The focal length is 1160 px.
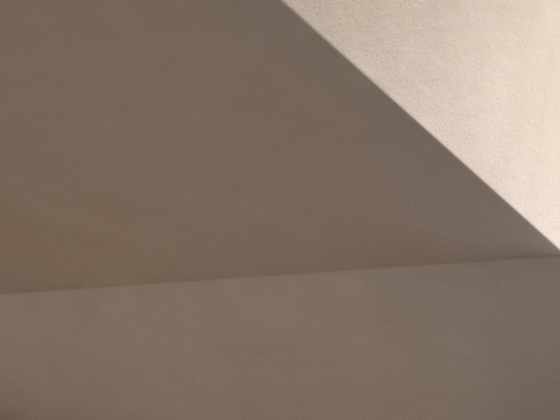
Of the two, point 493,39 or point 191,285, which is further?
point 191,285

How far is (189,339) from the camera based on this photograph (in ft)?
9.53

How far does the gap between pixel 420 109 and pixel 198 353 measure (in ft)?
4.03

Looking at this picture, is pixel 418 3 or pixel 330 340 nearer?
pixel 418 3

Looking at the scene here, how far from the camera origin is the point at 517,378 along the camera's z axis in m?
2.44

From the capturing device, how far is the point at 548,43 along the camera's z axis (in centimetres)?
232

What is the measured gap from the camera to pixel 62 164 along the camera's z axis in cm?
225

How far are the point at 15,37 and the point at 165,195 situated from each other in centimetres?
62

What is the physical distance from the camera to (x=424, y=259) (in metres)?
2.45

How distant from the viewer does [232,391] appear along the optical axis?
288 centimetres

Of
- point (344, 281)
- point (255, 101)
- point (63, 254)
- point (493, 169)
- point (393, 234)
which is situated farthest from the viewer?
point (63, 254)

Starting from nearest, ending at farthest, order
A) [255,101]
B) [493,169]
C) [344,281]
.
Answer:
[255,101]
[493,169]
[344,281]

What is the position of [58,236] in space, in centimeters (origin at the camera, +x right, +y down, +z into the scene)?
(-52, 6, 267)

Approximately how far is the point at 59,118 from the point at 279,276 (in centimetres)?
82

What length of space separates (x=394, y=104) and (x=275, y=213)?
57cm

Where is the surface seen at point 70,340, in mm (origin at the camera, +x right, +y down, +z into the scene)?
(-578, 361, 3148)

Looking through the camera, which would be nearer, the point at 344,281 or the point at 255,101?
the point at 255,101

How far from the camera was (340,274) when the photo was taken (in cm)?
260

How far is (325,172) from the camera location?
6.89 feet

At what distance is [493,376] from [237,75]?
1.01 metres

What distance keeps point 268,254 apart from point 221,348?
1.30ft

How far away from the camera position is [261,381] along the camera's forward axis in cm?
282

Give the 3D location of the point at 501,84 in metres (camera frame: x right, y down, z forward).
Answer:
(0.39, -0.22, 2.13)
